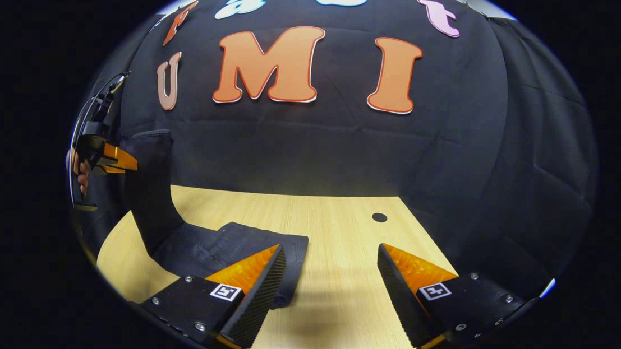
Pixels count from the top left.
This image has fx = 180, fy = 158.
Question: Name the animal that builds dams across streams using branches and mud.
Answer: The beaver builds dams across streams using branches and mud.

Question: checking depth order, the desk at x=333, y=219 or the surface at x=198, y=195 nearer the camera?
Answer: desk at x=333, y=219

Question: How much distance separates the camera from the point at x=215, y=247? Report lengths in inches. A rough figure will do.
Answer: 14

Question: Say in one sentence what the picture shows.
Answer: The picture shows a fisheye view of a two-fingered gripper over a light wooden table with dark fabric on it, in front of a black backdrop with colourful letters.

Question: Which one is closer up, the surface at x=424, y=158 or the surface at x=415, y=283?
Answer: surface at x=415, y=283

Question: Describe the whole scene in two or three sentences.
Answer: A light wooden table holds a dark piece of fabric, with the black and orange fingers of a gripper reaching in from the bottom of the view. Behind the table hangs a black cloth backdrop decorated with colourful cut-out letters, including a large orange M and I. Another orange and black device is partly visible at the left edge.

